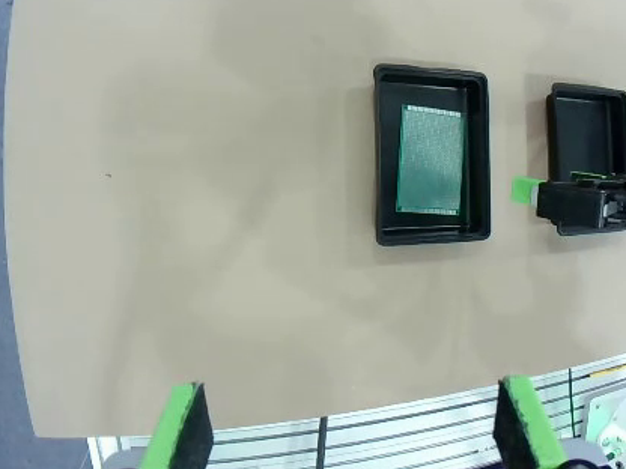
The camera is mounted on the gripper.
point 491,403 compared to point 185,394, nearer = point 185,394
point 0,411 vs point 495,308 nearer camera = point 495,308
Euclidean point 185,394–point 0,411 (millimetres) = 1508
